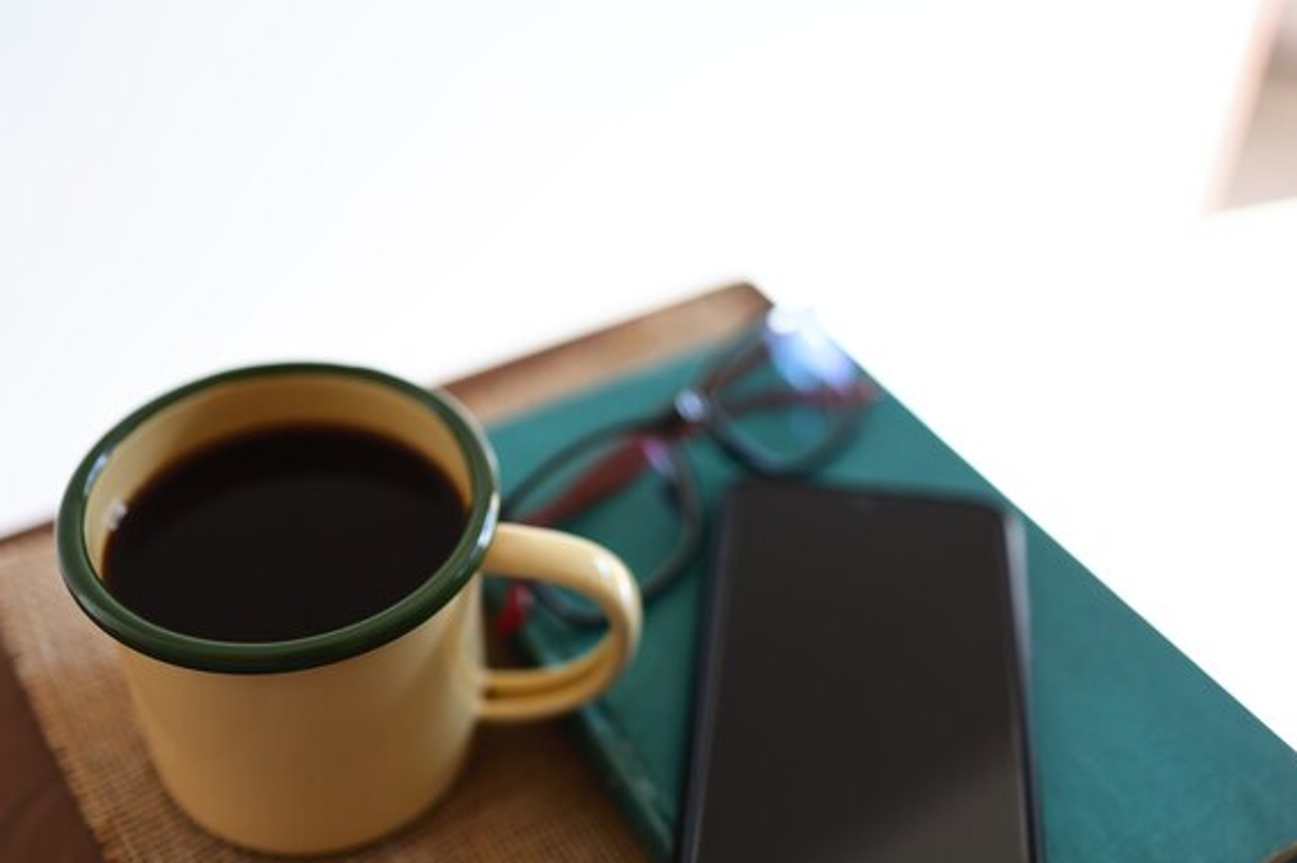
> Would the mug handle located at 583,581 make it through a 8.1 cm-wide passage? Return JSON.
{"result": true}
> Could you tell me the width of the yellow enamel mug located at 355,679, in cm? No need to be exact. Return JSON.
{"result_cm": 10}
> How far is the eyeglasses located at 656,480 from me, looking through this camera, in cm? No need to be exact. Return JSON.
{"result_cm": 49}
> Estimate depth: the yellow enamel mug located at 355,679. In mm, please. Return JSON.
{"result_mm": 372}
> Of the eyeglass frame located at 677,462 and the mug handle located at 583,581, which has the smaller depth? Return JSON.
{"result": "mug handle"}
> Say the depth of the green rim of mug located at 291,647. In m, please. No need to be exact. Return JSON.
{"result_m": 0.36}
